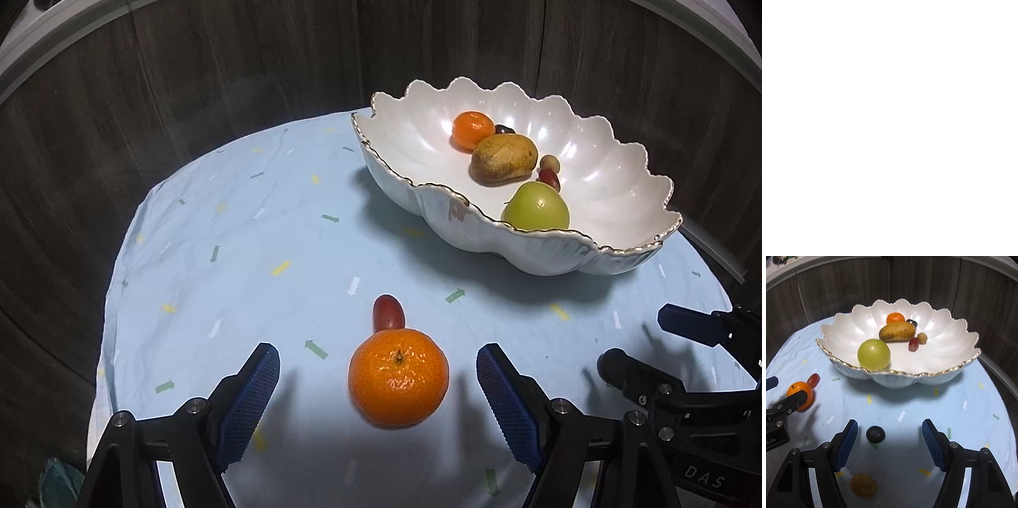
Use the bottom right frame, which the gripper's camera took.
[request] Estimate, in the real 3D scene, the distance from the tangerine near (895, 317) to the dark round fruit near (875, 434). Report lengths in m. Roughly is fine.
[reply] ~0.24m
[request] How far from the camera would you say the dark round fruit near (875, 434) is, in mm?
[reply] ~121mm
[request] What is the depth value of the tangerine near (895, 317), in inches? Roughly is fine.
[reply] ~10in
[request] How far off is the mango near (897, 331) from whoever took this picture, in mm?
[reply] ~214mm
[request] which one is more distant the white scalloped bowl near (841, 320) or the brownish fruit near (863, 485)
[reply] the white scalloped bowl
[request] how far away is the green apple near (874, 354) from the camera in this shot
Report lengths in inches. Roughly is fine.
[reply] ~6in
